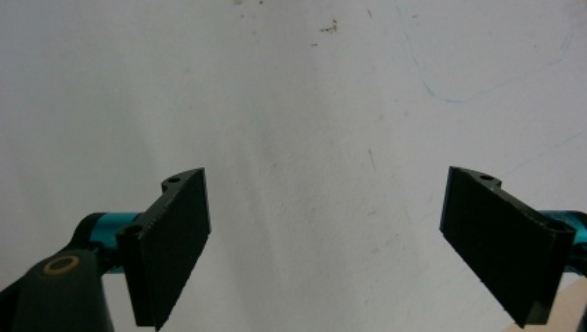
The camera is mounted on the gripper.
- the spot at (x=345, y=251) vs the spot at (x=123, y=284) depth delta: 1.5 inches
- camera-to-spot at (x=482, y=204) distance: 3.3 inches
- depth of the spot at (x=508, y=35): 10.3 inches
